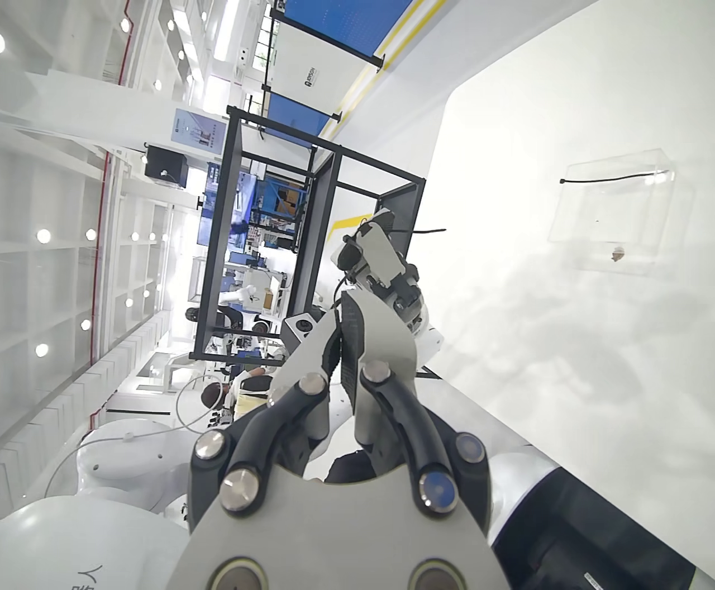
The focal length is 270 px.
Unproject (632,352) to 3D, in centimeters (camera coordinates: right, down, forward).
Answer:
(29.0, 6.2, 25.1)

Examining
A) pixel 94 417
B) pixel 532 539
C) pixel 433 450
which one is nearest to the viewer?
pixel 433 450

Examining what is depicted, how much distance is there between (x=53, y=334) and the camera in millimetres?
3126

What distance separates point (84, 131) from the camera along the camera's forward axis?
2.418 m

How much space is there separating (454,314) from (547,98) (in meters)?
0.373

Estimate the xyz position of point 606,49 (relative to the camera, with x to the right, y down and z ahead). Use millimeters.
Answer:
(344, -321, 299)

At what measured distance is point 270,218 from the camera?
4106 mm

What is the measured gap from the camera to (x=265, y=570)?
0.046 m

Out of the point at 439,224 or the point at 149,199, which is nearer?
the point at 439,224

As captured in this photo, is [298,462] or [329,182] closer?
[298,462]

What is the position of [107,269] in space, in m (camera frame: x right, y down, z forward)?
(-3.392, -0.316, 3.714)

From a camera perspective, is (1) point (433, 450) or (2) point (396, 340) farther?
(2) point (396, 340)

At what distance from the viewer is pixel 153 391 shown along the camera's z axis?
4.148 m

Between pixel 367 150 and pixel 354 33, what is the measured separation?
1.097 m

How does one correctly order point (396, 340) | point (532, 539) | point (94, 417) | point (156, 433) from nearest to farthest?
1. point (396, 340)
2. point (156, 433)
3. point (532, 539)
4. point (94, 417)

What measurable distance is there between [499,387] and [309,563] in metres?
0.413

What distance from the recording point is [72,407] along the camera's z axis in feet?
10.076

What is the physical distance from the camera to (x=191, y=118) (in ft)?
12.525

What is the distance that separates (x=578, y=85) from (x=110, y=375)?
5205 mm

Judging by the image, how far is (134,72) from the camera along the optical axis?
9.335ft

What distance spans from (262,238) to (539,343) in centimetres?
426.5

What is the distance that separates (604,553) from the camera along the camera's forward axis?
1.458 feet

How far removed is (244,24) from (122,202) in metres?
3.191
